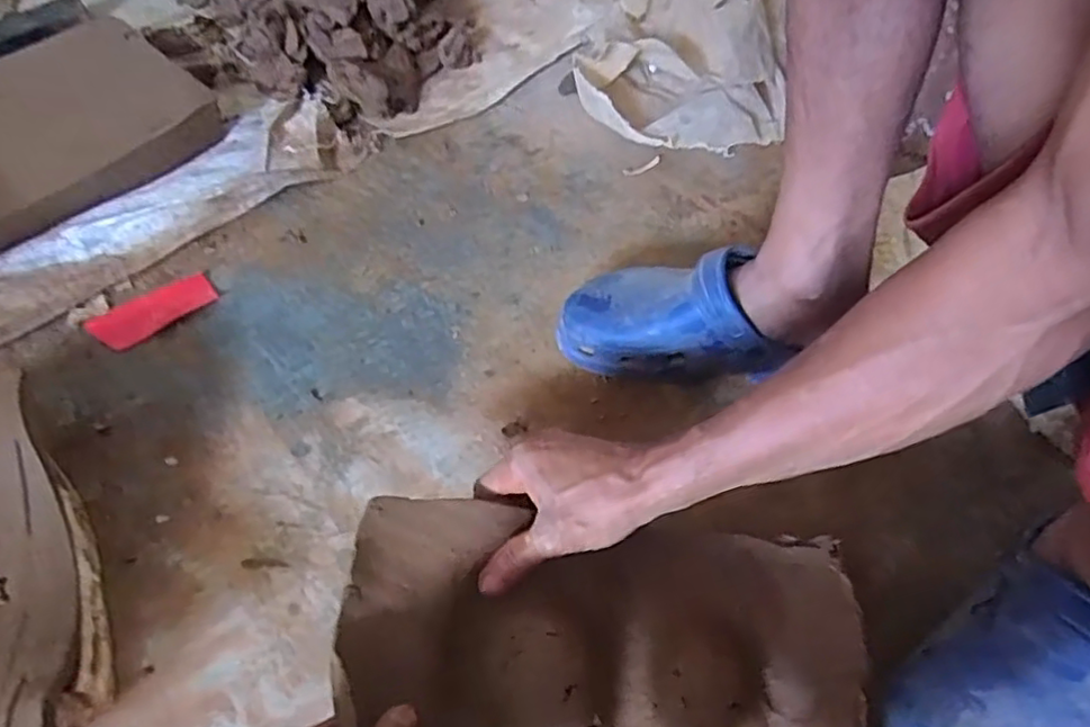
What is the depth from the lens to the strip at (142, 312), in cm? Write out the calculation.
Edges: (96, 340), (215, 286)
Real size across the view ~ 12.3 cm
Size in the image = sqrt((215 - 96)**2 + (340 - 286)**2) = 131 px
Focal length ~ 690 px
Distance = focal length * real size / size in the image = 690 * 12.3 / 131 = 64.8 cm
